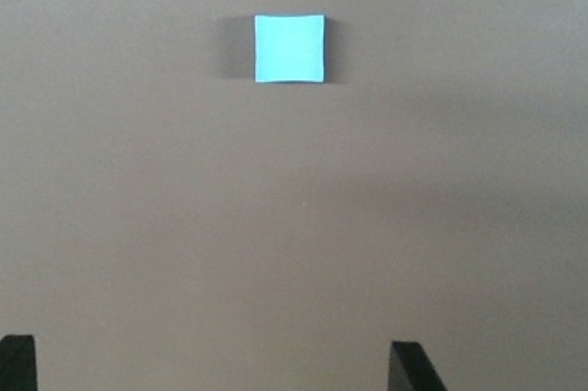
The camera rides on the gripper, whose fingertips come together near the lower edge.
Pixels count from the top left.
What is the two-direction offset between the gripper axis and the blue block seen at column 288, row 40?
right: 1.7 in; up: 4.9 in
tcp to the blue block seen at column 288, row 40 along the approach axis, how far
15.1 in
